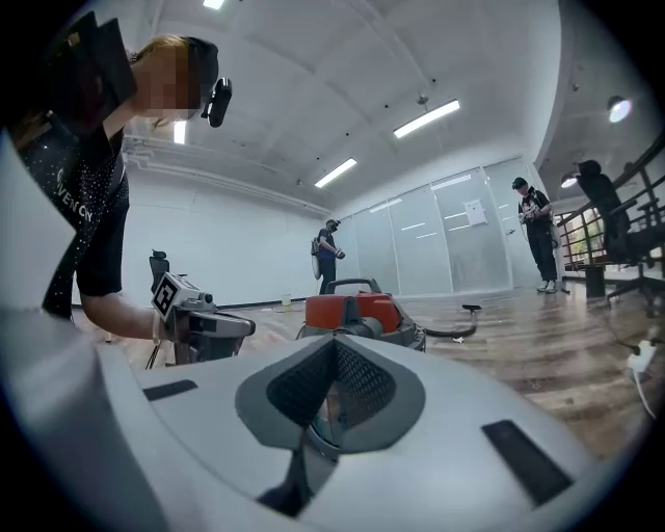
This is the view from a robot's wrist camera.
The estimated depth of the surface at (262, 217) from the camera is 4.12m.
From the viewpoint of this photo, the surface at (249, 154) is 3.45m away.
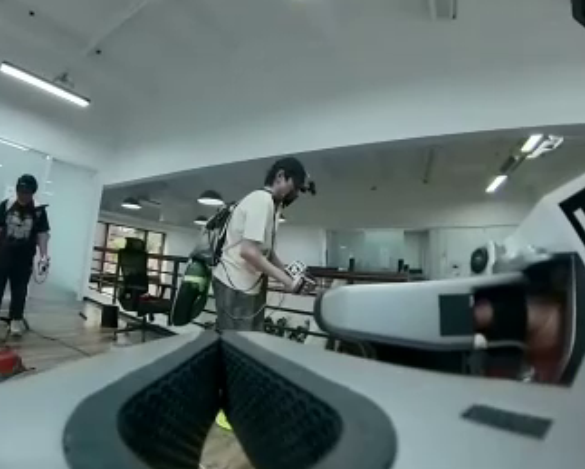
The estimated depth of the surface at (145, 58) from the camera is 3.13m.
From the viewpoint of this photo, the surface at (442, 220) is 6.71m away.
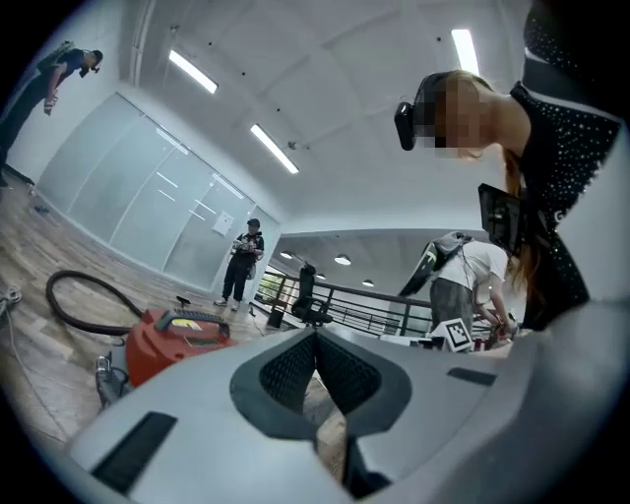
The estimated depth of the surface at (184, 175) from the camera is 2.26m.
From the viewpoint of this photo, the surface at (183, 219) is 2.38m away.
